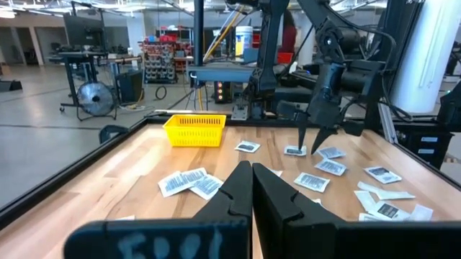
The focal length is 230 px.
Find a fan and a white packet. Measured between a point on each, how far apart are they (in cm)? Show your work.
Fan: pixel (95, 94), depth ≈ 282.3 cm
White packet: pixel (328, 165), depth ≈ 49.1 cm
Difference in the image plane ≈ 194.5 cm
Depth difference = 282.3 - 49.1 = 233.2 cm
Straight-line distance = √(difference in the image plane² + depth difference²) = √(194.5² + 233.2²) = 303.7 cm
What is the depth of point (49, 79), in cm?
415.7
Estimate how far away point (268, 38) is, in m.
0.63
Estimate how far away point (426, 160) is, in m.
0.73
